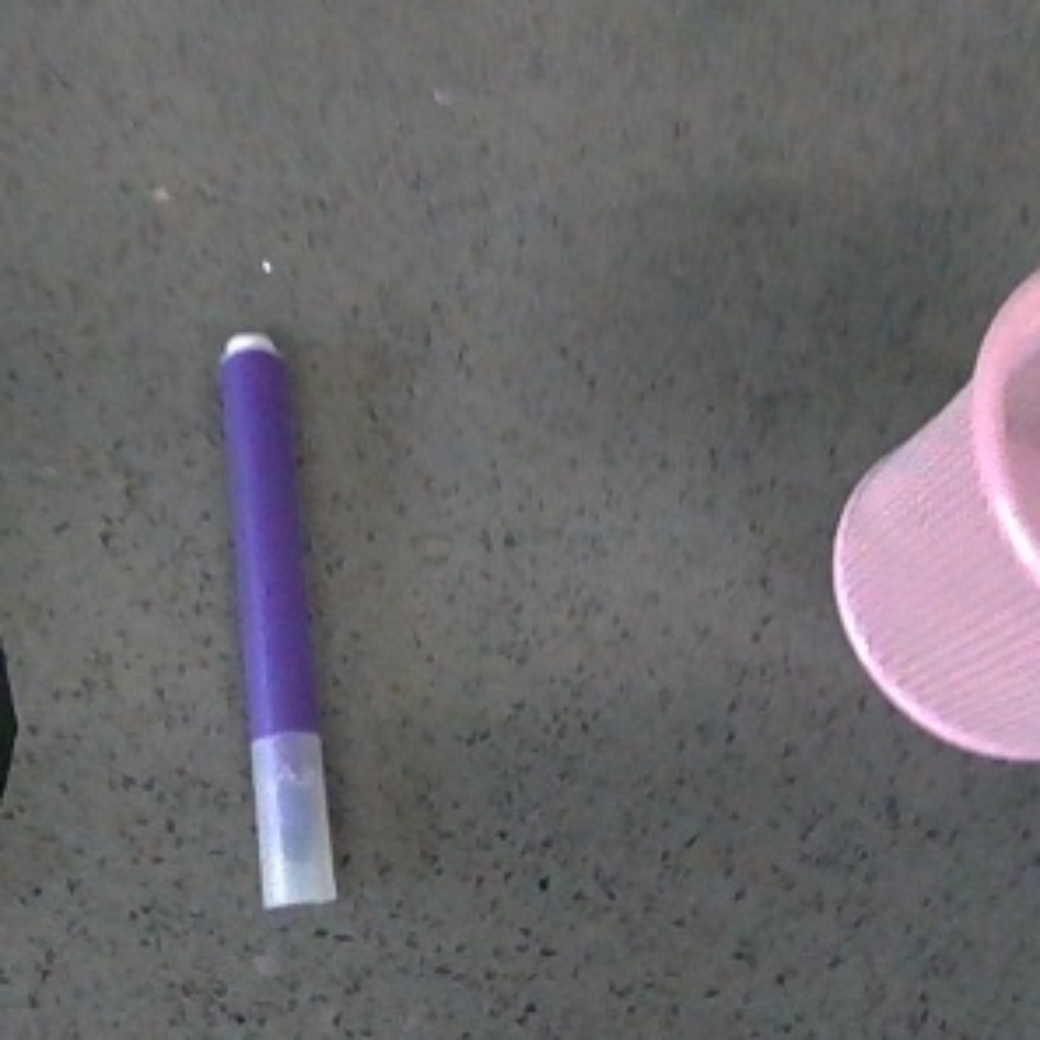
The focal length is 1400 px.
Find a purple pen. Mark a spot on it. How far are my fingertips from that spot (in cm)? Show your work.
Where the fingertips would meet: at (556, 690), depth: about 10.2 cm
Purple pen: at (260, 428), depth: about 33.4 cm
Forward = object depth - fingertip depth = 33.4 - 10.2 = 23.2 cm
Right of the fingertips: about -5.0 cm
Down from the fingertips: about -1.4 cm
Distance = sqrt(forward^2 + right^2 + down^2) = sqrt(23.2^2 + (-5.0)^2 + (-1.4)^2) = 23.8 cm
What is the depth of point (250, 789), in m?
0.309
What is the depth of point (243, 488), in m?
0.329
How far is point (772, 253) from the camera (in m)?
0.374
